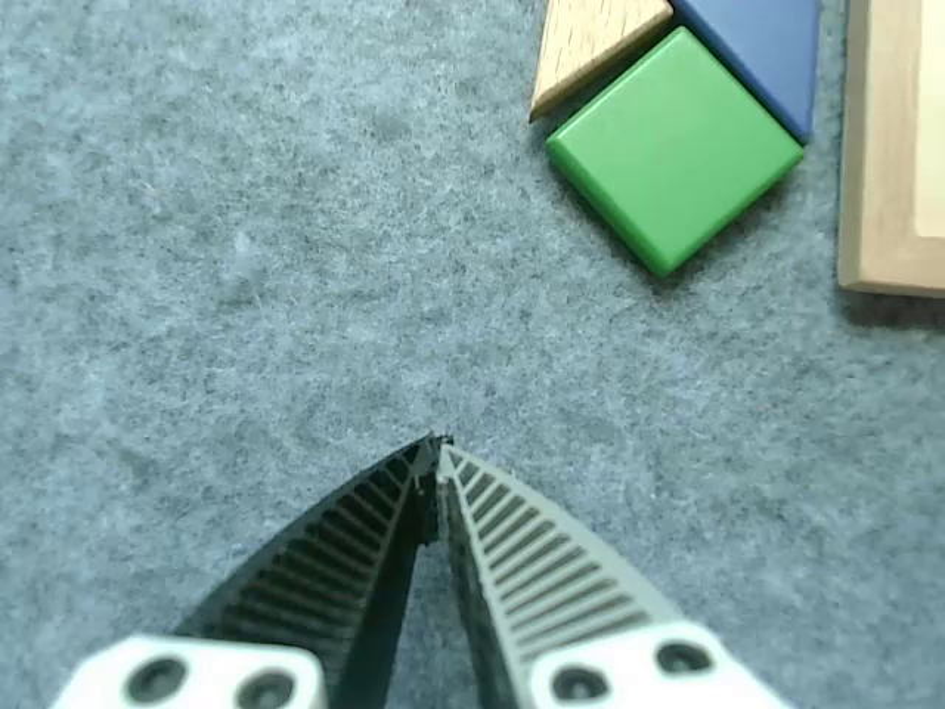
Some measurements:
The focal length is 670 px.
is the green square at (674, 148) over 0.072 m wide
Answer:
no
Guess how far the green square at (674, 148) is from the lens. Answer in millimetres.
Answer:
Somewhere near 127 mm.
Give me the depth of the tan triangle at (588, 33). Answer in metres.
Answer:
0.130 m from the camera.
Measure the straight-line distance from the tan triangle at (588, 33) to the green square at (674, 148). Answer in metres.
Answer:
About 0.028 m.
